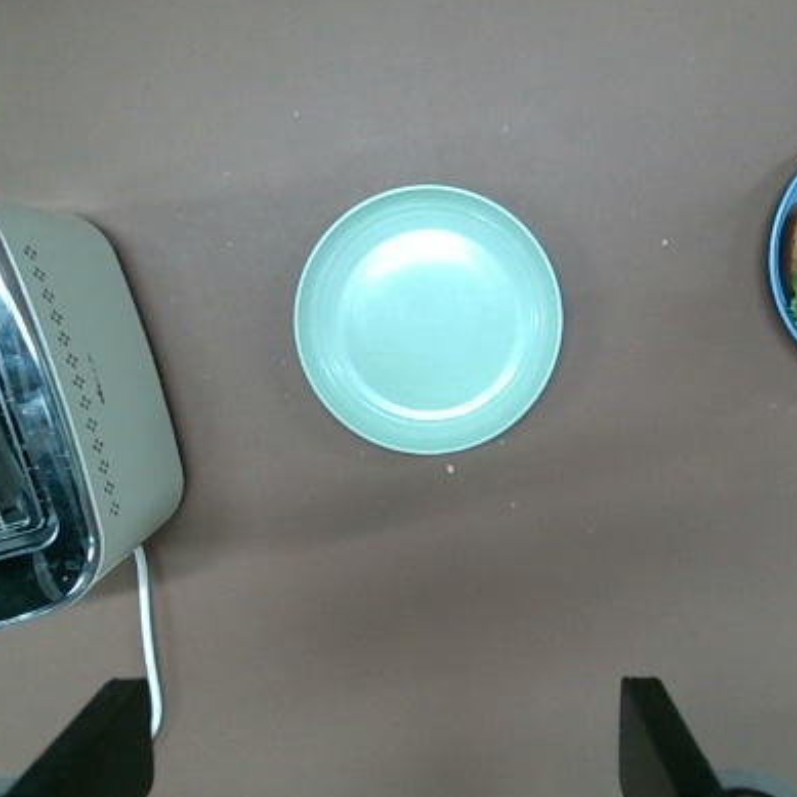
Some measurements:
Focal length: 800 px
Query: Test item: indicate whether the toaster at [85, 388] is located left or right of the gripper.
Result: left
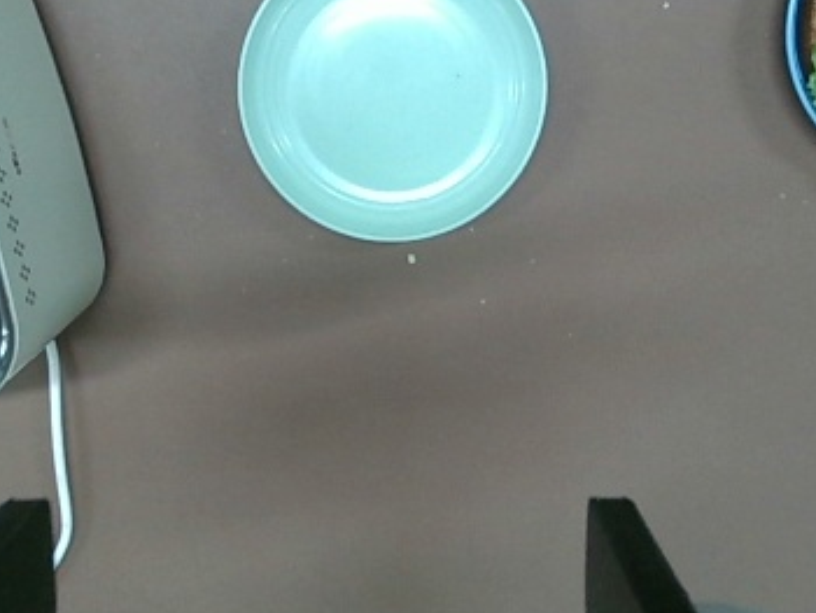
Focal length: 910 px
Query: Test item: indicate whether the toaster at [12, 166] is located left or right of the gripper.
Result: left
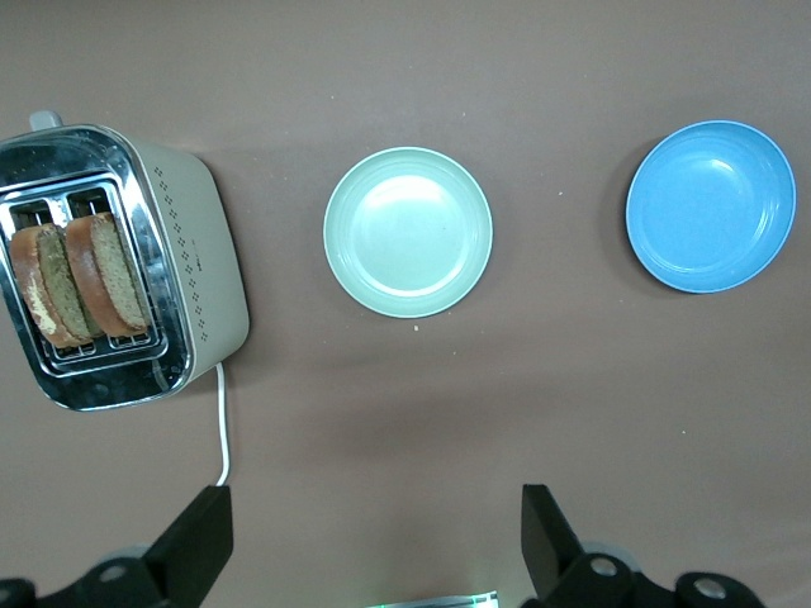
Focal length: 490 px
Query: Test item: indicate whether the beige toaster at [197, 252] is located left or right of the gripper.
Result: left
